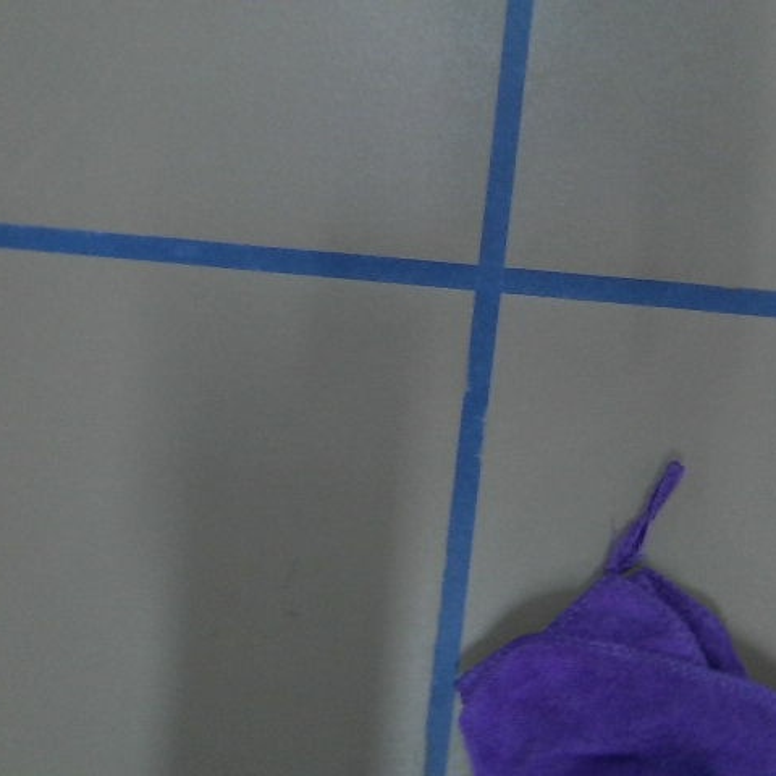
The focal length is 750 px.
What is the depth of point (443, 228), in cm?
28.9
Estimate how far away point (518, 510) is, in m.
0.289
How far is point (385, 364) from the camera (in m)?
0.292
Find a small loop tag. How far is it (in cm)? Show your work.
Location: (624, 556)
Edge pixels: (617, 572), (673, 462)
Size in pixels = sqrt((673 - 617)^2 + (572 - 462)^2) = 123 px
Physical size: about 4.7 cm
Depth = focal length * physical size / size in pixels = 750 * 4.7 / 123 = 28.7 cm
